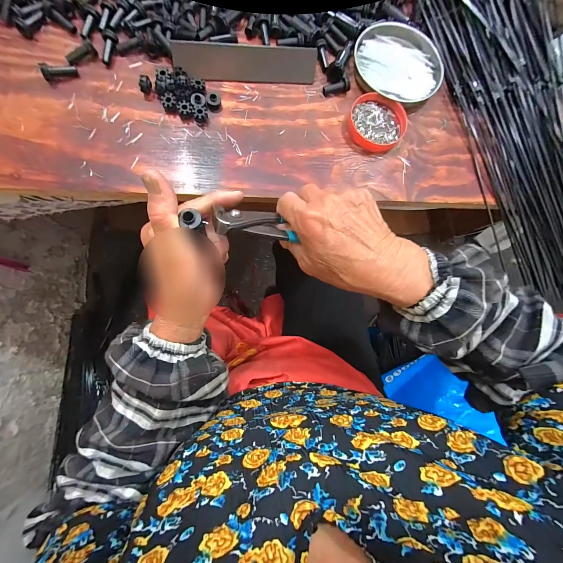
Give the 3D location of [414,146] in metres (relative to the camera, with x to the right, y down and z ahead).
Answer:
(0.192, -0.194, 0.384)

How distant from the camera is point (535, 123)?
1.317ft

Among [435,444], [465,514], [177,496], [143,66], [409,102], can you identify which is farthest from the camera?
[409,102]

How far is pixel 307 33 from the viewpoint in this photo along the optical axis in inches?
14.64

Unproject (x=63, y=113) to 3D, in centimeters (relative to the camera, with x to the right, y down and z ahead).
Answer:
(-27.0, -20.8, 32.4)

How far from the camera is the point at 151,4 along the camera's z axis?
0.355 m

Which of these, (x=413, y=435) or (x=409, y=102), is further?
(x=409, y=102)

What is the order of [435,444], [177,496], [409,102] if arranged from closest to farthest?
[177,496] → [435,444] → [409,102]

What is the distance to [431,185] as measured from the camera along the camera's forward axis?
1.237 ft

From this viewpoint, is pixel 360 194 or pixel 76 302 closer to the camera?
pixel 360 194

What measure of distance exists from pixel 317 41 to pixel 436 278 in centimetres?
38.1

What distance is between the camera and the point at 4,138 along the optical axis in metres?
0.305

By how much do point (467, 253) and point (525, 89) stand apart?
372mm

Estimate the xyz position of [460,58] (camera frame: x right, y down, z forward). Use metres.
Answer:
(0.273, -0.340, 0.409)

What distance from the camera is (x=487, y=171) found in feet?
1.300

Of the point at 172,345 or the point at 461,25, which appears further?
the point at 461,25

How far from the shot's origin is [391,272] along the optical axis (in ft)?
0.684

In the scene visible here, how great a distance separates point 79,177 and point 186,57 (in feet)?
0.680

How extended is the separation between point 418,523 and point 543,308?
20.1 centimetres

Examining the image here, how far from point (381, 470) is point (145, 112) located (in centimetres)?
45.5

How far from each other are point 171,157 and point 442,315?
34.9cm

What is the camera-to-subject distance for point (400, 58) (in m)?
0.406

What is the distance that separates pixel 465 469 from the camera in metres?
0.178
